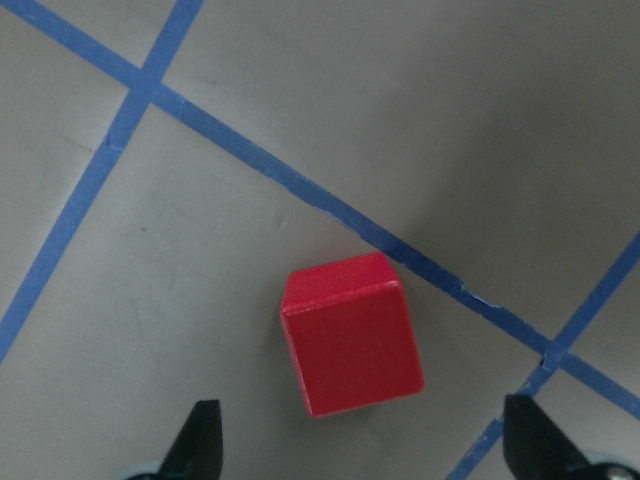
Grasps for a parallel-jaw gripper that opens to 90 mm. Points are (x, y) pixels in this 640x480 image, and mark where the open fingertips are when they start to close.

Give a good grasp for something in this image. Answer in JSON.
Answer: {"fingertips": [[272, 341], [424, 303]]}

